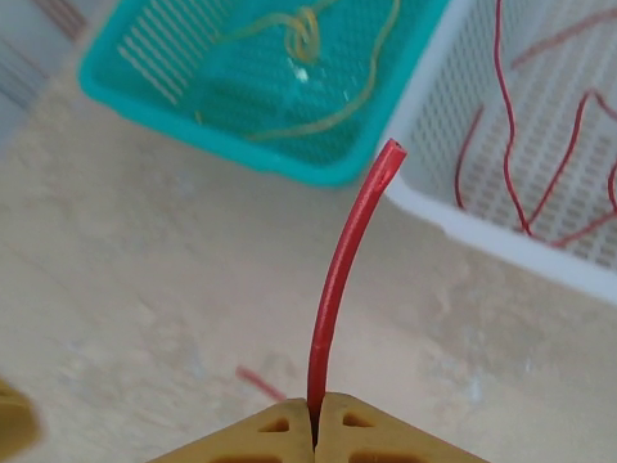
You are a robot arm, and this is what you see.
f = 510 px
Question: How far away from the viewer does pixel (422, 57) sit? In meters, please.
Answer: 0.344 m

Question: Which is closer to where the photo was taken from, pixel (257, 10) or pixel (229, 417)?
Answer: Pixel (229, 417)

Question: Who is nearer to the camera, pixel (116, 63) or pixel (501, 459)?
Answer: Pixel (501, 459)

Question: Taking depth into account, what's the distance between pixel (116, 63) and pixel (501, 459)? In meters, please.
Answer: 0.435 m

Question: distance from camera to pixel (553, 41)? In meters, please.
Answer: 0.433 m

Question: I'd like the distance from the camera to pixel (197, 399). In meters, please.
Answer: 0.414 m

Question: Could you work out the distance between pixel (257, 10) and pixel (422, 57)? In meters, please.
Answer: 0.249 m

